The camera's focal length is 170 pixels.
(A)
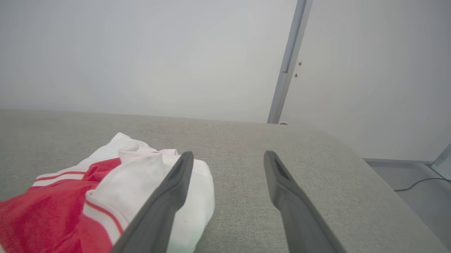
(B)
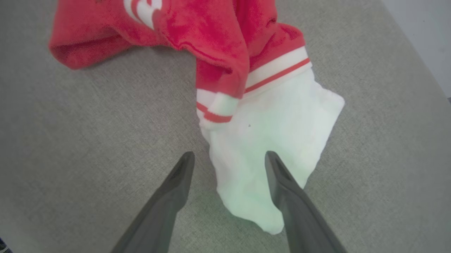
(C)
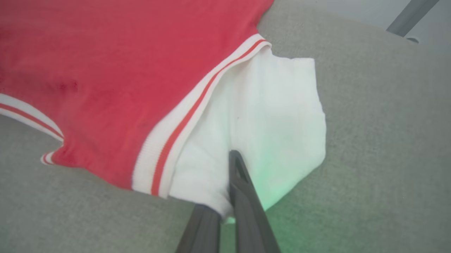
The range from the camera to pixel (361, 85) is 15.2 cm.
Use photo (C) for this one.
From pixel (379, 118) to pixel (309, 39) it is 9.8 cm.
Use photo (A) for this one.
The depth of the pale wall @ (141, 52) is 42.8 cm.
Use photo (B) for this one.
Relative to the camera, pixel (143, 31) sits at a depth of 10.9 cm.
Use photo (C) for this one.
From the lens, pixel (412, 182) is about 12.6 cm away.
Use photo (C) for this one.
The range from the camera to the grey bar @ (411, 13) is 29.7 cm.
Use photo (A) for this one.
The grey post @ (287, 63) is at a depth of 50.1 cm.
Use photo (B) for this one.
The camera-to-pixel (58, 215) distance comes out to 13.6 cm.
